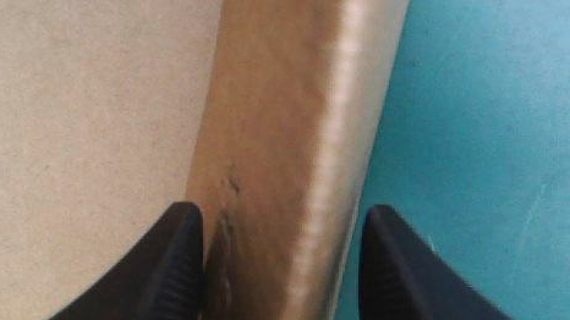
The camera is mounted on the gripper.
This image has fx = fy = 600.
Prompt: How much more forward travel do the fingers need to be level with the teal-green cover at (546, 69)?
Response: 5.4 cm.

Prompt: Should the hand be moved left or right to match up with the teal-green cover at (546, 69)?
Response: Right.

